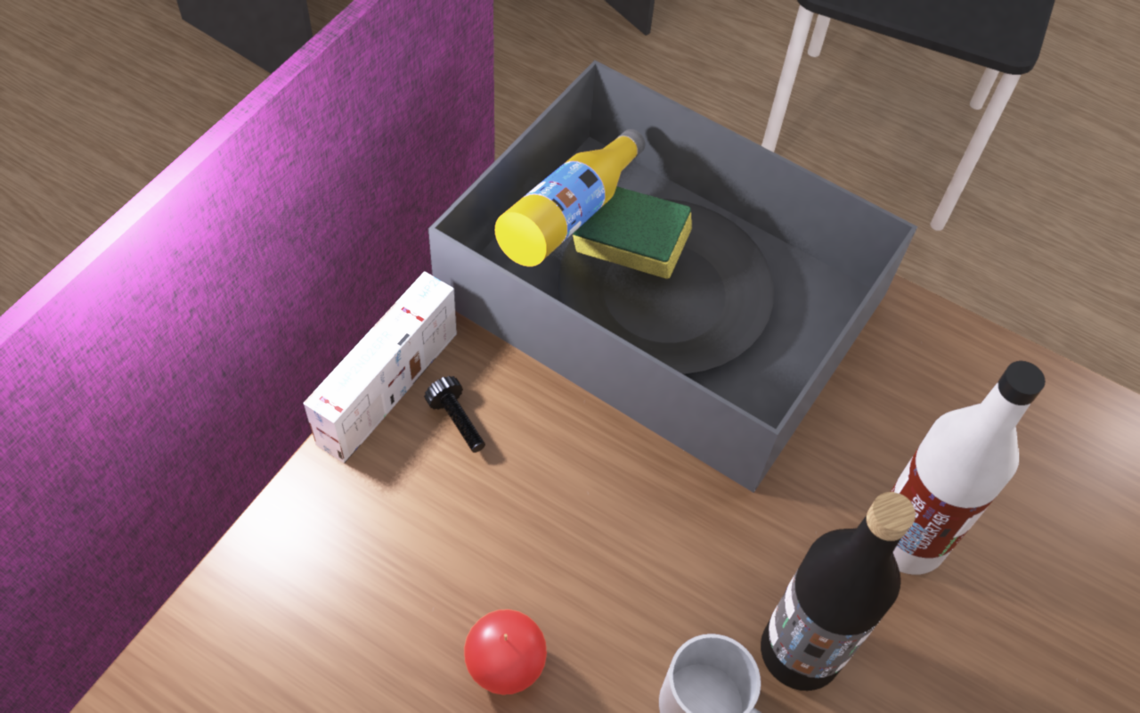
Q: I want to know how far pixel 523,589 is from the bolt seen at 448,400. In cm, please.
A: The distance is about 20.5 cm.
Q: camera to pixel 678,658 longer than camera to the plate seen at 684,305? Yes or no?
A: no
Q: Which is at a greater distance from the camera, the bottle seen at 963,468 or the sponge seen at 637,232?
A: I'd go with the sponge.
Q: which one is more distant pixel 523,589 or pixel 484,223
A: It's pixel 484,223.
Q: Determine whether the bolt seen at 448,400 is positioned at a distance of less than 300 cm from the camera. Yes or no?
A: yes
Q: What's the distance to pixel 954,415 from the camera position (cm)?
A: Somewhere near 96.5 cm.
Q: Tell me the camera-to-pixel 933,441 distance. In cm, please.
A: Roughly 97.2 cm.
